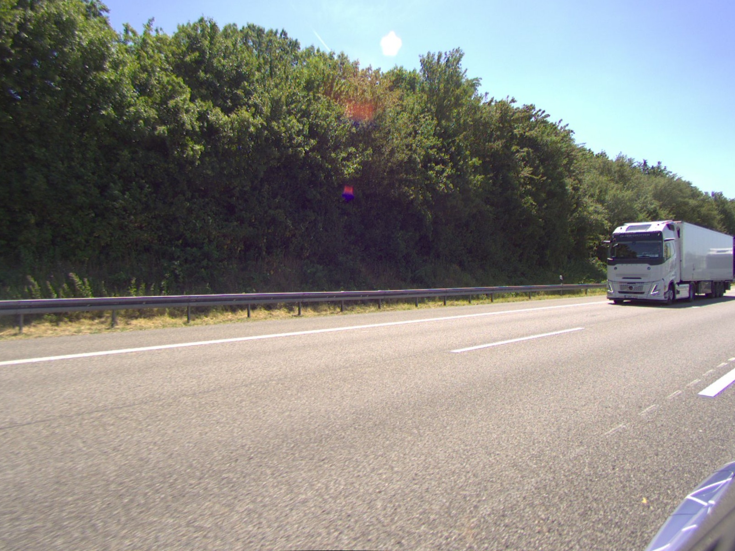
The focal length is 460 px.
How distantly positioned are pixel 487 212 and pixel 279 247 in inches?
660

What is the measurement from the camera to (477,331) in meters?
11.3

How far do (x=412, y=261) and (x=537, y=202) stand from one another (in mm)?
15869

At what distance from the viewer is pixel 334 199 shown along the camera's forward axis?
913 inches

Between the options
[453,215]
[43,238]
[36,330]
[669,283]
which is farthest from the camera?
[453,215]

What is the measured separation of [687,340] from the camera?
1014 cm

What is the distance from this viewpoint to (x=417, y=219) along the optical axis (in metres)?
27.5

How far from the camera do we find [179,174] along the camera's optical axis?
54.3 ft

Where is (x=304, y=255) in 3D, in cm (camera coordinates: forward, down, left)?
(2068, -91, 289)

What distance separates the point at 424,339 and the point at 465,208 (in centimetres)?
1932

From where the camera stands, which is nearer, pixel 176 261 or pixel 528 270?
pixel 176 261

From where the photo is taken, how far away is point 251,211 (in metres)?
18.6

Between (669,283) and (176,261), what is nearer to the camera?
(176,261)

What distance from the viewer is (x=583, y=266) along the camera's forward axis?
40118 millimetres

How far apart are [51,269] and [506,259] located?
2824 centimetres

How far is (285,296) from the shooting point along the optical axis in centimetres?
1491

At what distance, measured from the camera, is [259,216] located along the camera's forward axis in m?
18.6

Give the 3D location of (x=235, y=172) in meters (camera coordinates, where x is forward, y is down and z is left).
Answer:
(17.80, -3.96, 5.25)

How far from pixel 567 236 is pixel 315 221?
87.2 feet

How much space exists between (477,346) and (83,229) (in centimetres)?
1301

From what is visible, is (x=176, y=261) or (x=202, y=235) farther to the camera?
(x=202, y=235)

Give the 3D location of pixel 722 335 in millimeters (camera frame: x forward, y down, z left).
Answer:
(11091, 1334, -8109)

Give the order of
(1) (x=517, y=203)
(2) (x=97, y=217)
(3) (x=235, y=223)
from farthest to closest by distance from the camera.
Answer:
(1) (x=517, y=203), (3) (x=235, y=223), (2) (x=97, y=217)
